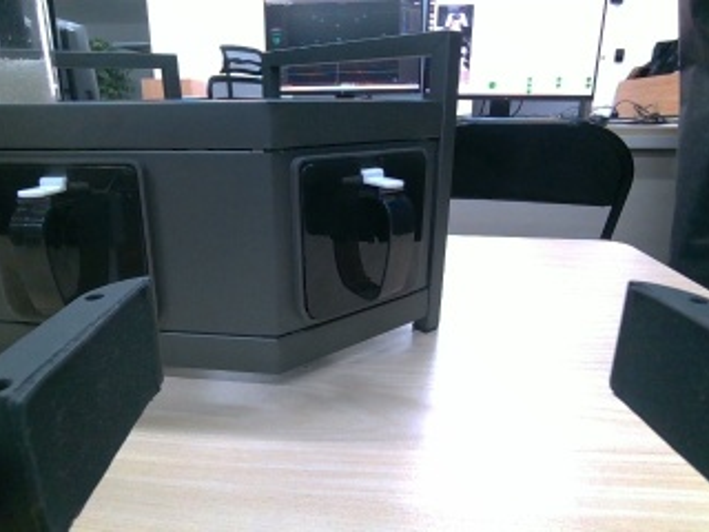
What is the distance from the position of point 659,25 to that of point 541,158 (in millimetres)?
2489

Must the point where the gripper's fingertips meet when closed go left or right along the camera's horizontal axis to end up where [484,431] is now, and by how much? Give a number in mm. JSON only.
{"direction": "right", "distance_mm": 39}

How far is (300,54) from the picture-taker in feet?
0.942

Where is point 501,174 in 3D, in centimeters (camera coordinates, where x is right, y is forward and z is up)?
(28.9, 95.6, 18.1)

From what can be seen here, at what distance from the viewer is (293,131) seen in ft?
0.519

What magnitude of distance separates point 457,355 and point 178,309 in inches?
4.81

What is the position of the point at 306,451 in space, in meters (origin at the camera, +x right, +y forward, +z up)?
(-0.015, 0.154, -0.059)

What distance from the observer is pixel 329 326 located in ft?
0.624

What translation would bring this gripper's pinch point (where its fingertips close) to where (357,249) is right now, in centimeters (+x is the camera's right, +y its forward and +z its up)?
(-0.4, 7.1, 1.3)

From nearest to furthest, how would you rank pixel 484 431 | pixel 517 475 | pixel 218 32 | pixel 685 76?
pixel 517 475 → pixel 484 431 → pixel 685 76 → pixel 218 32

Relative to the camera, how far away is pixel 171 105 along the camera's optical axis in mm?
156

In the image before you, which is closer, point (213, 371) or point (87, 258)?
point (87, 258)

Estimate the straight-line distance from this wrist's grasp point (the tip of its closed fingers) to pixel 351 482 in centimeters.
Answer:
6.4

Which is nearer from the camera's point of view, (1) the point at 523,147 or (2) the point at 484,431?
(2) the point at 484,431

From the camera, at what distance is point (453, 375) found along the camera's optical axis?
0.663 ft

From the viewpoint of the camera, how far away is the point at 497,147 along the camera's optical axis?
940 mm

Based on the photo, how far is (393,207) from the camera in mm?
167

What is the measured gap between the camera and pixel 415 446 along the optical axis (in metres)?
0.158

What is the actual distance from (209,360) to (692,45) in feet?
5.063

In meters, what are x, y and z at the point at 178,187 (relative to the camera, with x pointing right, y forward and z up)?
(-0.061, 0.164, 0.027)

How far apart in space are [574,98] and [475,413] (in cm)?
191.2

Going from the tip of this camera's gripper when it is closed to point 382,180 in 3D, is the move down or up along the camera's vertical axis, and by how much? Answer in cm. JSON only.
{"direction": "up", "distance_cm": 3.7}

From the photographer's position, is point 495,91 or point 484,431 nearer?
point 484,431

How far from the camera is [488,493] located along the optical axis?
13.9 cm

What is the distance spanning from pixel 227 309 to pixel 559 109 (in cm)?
199.8

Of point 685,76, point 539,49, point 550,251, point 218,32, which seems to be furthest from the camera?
point 218,32

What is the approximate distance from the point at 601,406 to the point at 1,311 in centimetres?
24.3
